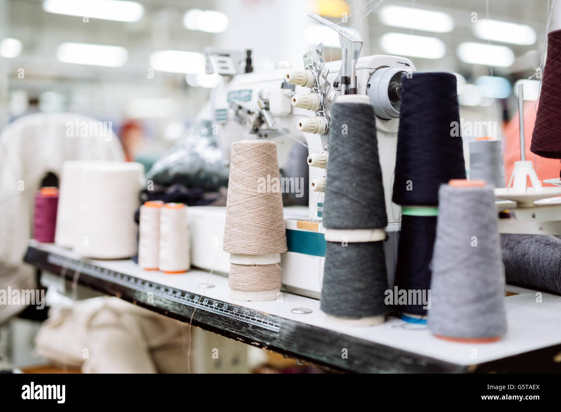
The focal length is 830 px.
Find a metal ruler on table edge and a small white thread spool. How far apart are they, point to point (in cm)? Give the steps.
Metal ruler on table edge: pixel (166, 292), depth ≈ 121.0 cm
Small white thread spool: pixel (174, 238), depth ≈ 131.5 cm
Difference across the image ≈ 7.4 cm
Depth difference = 131.5 - 121.0 = 10.5 cm
Straight-line distance = √(difference across the image² + depth difference²) = √(7.4² + 10.5²) = 12.8 cm
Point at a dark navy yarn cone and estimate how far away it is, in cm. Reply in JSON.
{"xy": [424, 173], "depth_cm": 93.6}
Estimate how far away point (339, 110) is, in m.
0.947
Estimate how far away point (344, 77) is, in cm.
107.1
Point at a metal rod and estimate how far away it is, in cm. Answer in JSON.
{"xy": [521, 121], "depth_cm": 104.2}
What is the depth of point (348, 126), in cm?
94.3
